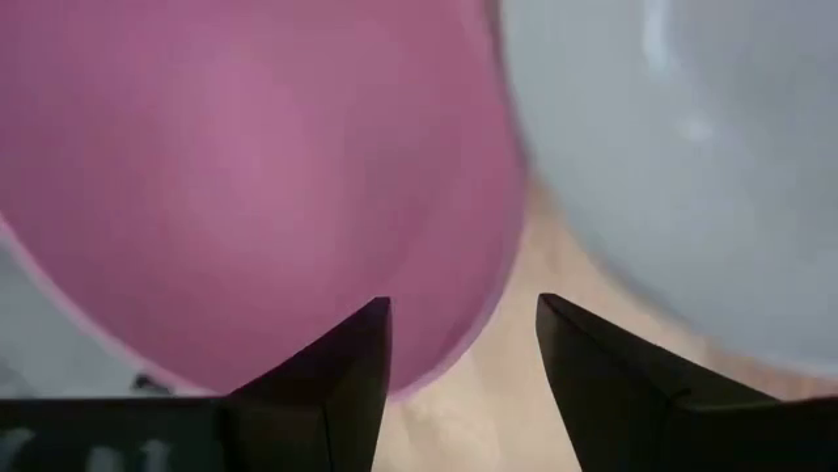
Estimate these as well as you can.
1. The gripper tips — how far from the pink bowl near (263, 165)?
11.2 cm in a straight line.
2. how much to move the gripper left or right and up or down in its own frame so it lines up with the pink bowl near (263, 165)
Move 7.6 cm to the left and 2.5 cm up.
